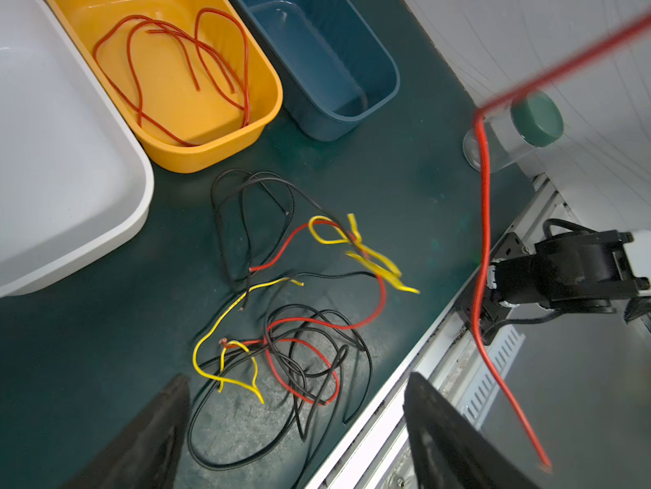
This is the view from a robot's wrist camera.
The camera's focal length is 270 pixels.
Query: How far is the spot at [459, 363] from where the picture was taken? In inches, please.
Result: From the lens, the spot at [459, 363] is about 15.5 in away.
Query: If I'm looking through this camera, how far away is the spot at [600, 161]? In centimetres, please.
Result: In this image, the depth of the spot at [600, 161] is roughly 56.1 cm.
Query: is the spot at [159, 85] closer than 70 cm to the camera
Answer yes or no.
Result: yes
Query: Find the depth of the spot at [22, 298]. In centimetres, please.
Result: Looking through the camera, the spot at [22, 298] is about 20.4 cm away.
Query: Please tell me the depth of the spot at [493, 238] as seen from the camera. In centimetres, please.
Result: Relative to the camera, the spot at [493, 238] sits at a depth of 49.2 cm.
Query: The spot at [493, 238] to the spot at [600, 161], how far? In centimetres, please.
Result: Straight-line distance, the spot at [493, 238] to the spot at [600, 161]: 27.2 cm.
